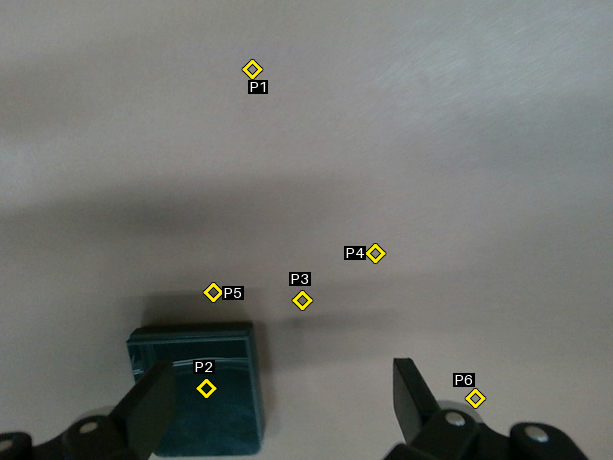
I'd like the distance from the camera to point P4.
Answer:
207 millimeters
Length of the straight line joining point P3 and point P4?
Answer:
51 millimeters
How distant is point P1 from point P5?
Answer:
125 millimeters
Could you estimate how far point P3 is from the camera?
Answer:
216 millimeters
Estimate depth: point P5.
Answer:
218 millimeters
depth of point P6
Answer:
225 millimeters
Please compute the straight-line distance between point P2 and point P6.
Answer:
162 millimeters
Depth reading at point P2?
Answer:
216 millimeters
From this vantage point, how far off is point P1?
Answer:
188 millimeters
